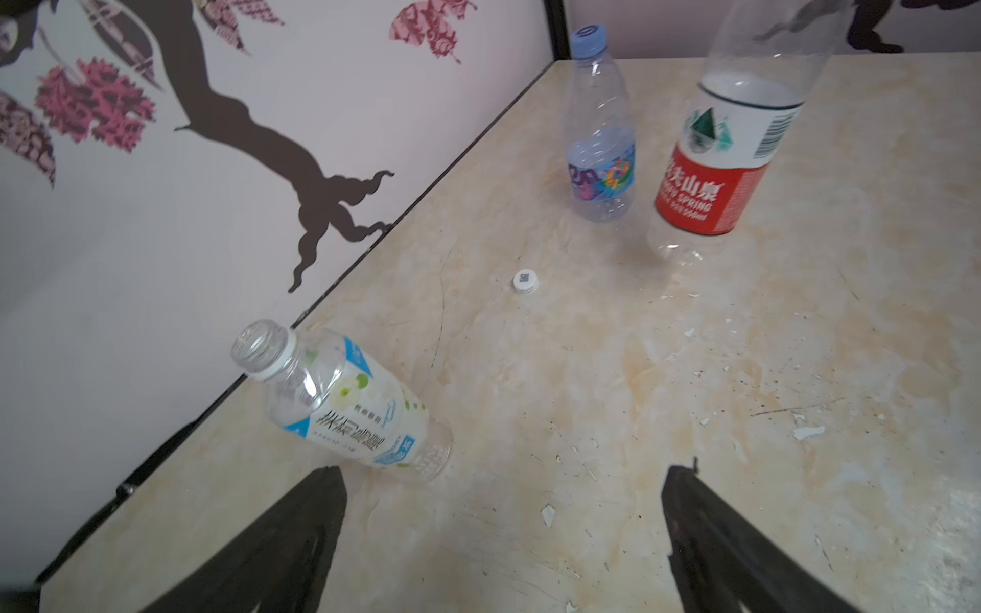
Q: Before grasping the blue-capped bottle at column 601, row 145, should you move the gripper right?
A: yes
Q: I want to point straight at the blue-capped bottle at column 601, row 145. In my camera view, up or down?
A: up
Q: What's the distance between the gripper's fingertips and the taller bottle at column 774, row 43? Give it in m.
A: 0.262 metres
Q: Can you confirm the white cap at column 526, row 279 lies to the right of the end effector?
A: yes
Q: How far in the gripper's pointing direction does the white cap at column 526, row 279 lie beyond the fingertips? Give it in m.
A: 0.316 metres
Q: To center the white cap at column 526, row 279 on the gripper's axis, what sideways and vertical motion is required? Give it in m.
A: right 0.039 metres, down 0.086 metres
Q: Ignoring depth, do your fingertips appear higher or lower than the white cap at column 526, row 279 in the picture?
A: lower
